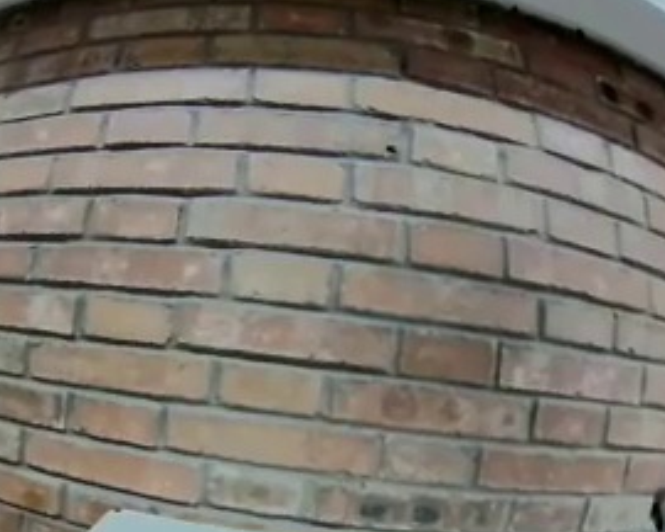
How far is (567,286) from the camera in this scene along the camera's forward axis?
437 mm

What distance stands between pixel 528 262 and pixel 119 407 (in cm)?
49.1

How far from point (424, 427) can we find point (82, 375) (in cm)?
38.6

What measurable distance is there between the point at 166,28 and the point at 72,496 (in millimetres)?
614

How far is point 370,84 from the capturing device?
1.494 feet

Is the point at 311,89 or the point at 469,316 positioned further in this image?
the point at 311,89

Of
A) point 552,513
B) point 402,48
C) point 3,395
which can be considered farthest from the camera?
point 402,48

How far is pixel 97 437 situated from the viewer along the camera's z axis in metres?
0.32

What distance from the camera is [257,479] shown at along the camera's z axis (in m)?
0.34

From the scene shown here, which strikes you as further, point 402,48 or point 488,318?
point 402,48

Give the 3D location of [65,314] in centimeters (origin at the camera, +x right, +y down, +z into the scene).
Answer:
(-30.0, 4.2, 35.0)

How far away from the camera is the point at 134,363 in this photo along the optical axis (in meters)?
0.35

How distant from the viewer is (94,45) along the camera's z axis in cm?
43.1

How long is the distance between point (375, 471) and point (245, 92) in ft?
1.49

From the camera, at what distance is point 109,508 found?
0.31 metres

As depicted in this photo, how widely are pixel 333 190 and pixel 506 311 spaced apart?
22.9 centimetres

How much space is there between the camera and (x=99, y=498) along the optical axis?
307 millimetres

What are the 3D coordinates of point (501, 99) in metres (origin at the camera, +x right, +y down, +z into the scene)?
(0.216, -0.213, 0.478)

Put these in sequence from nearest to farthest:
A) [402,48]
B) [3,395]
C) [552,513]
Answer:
[3,395] → [552,513] → [402,48]

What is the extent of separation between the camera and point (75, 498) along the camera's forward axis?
30.2cm

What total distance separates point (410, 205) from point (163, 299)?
0.940 feet

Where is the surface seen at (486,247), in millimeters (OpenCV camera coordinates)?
(172, -24, 430)
